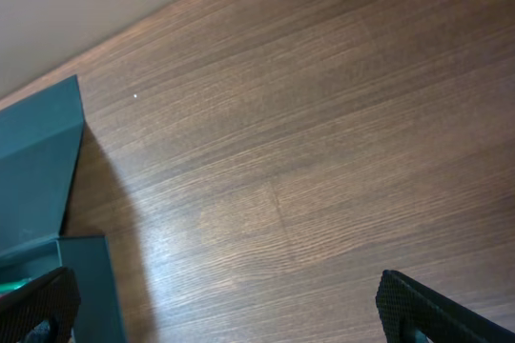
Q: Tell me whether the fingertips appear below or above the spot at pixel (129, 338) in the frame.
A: above
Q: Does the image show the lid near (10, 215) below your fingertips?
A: no
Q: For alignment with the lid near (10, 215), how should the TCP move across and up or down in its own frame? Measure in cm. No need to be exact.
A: left: 27, then down: 14
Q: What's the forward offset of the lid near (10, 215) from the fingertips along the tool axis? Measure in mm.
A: 250
